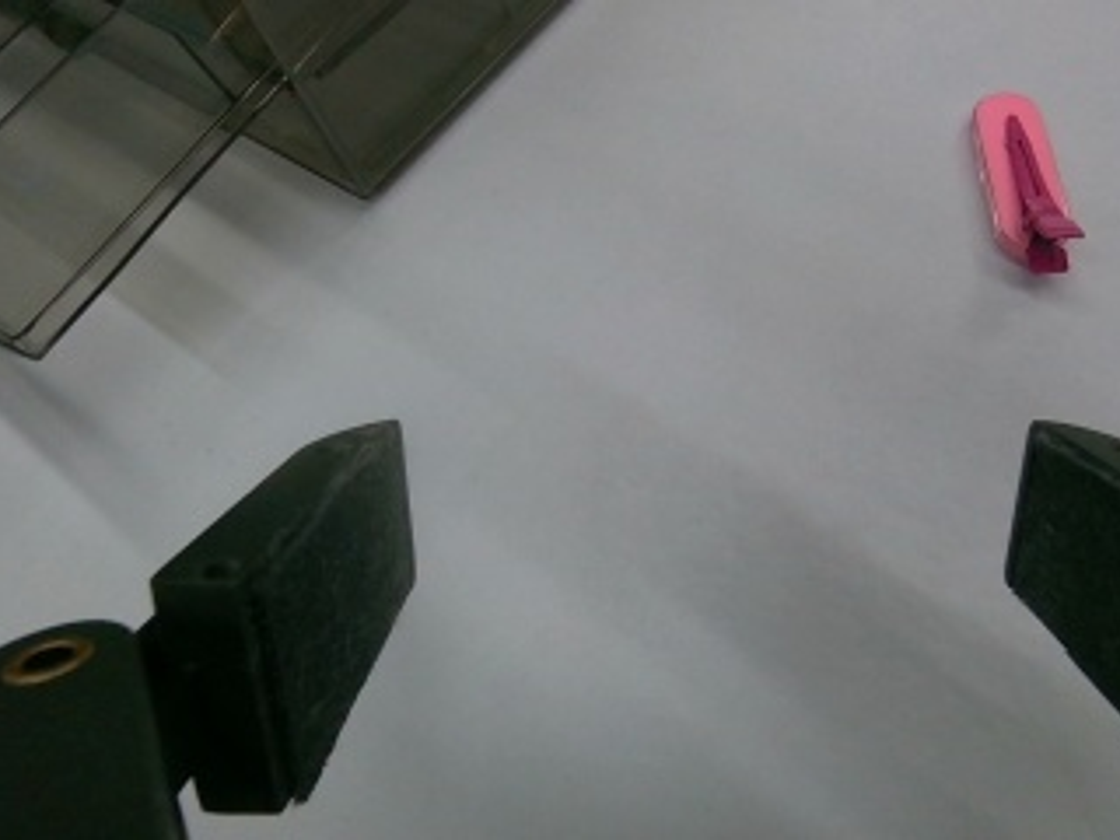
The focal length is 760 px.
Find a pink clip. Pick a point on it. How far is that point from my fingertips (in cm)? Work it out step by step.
Where the fingertips would meet: at (709, 463), depth ≈ 11.2 cm
Pink clip: at (1034, 225), depth ≈ 15.2 cm
Forward = object depth − fingertip depth = 15.2 − 11.2 = 4.0 cm
Right of the fingertips ≈ 6.8 cm
Down from the fingertips ≈ -4.5 cm
Distance = √(forward² + right² + down²) = √(4.0² + 6.8² + (-4.5)²) = 9.1 cm
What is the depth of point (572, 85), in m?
0.202
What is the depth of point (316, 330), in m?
0.177
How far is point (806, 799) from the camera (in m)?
0.124
